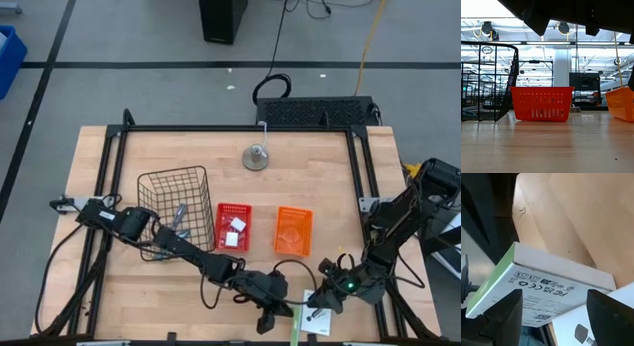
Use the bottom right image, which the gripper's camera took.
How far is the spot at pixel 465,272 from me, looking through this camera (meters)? About 0.863 m.
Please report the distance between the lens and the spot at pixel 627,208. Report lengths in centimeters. About 15.1 cm.
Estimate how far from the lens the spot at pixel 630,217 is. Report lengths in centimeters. About 14.8 cm.
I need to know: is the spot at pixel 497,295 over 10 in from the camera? No.
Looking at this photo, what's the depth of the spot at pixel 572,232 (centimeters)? About 19.9 cm.
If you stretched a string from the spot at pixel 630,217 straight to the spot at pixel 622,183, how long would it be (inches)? About 1.1 in.
